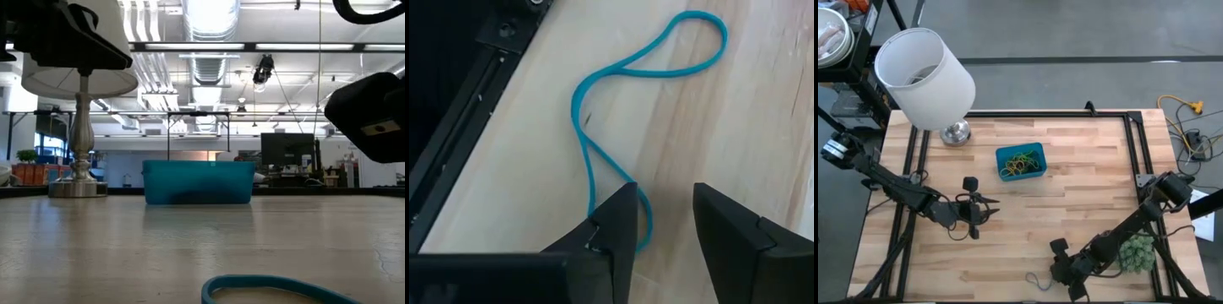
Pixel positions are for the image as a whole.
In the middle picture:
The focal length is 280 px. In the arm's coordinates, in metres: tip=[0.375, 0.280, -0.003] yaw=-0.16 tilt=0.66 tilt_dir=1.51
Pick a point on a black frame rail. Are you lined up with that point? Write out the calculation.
Black frame rail: at (453, 144)
Going straight down, the gripper lands at: (672, 198)
Error right in the picture ≈ -0.096 m
Error up in the picture ≈ 0.022 m
Picture right, in the arm's axes = (cos(yaw), sin(yaw)) = (cos(-0.16), sin(-0.16)) = (0.987, -0.159)
Picture up, in the arm's axes = (-sin(yaw), cos(yaw)) = (0.159, 0.987)
Move = error right × picture right + error up × picture up = -0.096 × (0.987, -0.159) + 0.022 × (0.159, 0.987) = (-0.091, 0.037) m
Target = tip + move = (0.375, 0.280) + (-0.091, 0.037) = (0.284, 0.317) m
Distance to move = √((-0.091)² + 0.037²) = 0.098 m
Lined up (within 0.02 m)? 0.098 ≥ 0.02, so no
